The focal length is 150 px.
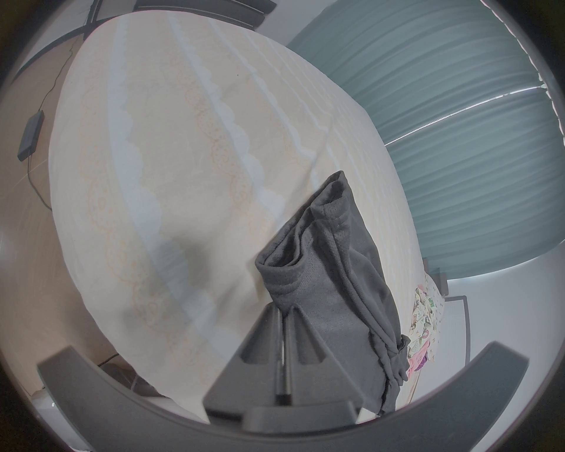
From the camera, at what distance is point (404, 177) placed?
1199 millimetres

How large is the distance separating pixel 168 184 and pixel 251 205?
52 millimetres

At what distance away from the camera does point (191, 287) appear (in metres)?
0.068

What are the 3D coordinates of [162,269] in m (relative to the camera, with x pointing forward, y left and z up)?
(0.061, 0.058, -0.021)

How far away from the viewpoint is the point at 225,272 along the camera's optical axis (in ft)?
0.266

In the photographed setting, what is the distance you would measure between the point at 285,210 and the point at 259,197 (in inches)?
0.93

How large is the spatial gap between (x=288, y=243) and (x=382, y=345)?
236mm

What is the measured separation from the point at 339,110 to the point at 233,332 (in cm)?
49.0

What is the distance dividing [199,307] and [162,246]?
0.036m

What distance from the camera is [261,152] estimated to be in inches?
4.65

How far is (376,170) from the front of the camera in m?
0.389

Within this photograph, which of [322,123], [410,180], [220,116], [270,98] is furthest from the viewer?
[410,180]

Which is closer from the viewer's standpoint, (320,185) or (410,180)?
(320,185)

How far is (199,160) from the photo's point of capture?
83 mm

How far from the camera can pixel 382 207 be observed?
0.332m

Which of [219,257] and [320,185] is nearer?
[219,257]

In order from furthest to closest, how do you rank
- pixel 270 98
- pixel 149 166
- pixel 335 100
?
pixel 335 100
pixel 270 98
pixel 149 166

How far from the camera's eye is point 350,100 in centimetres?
56.5

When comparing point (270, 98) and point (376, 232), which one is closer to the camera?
point (270, 98)

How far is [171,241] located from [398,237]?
1.767 ft

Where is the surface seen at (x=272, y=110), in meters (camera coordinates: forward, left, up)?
(0.142, 0.011, 0.126)

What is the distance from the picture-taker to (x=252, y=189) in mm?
105

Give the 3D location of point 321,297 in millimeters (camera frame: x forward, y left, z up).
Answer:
(126, -35, -63)
